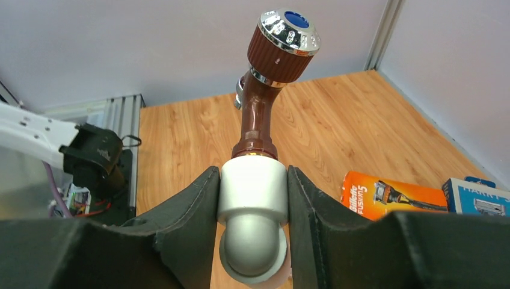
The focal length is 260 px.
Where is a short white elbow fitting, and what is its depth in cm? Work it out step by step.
Location: (254, 201)
Endpoints: (220, 223), (287, 220)
Span in the image = √((287 − 220)² + (223 − 220)²) = 67 px
True span ≈ 3.3 cm
Depth = focal length × true span / span in the image = 260 × 3.3 / 67 = 12.8 cm
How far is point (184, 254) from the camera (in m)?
0.078
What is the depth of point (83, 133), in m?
0.415
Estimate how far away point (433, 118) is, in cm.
65.1
